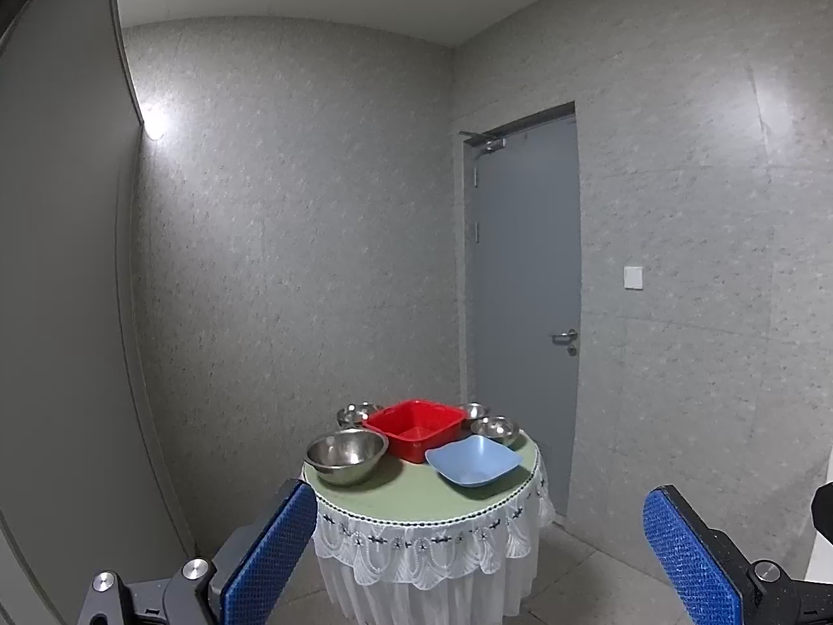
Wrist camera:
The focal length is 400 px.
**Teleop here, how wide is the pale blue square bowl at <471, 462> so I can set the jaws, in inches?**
7.0 in

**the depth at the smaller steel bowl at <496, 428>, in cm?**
107.4 cm

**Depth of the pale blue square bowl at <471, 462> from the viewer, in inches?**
38.2 in

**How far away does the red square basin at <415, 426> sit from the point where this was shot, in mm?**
1207 mm

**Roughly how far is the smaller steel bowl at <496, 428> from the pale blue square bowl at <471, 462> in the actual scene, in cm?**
14.2 cm

